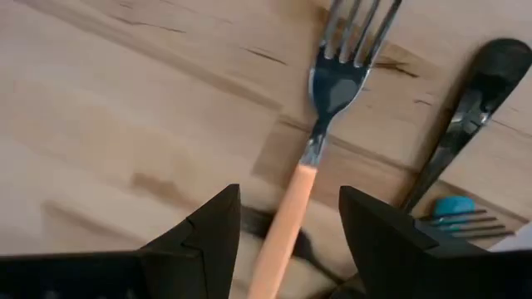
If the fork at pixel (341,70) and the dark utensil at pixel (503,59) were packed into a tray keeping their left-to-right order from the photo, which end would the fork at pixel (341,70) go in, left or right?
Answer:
Left.
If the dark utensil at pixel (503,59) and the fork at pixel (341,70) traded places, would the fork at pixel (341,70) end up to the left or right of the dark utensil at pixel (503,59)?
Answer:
Right.
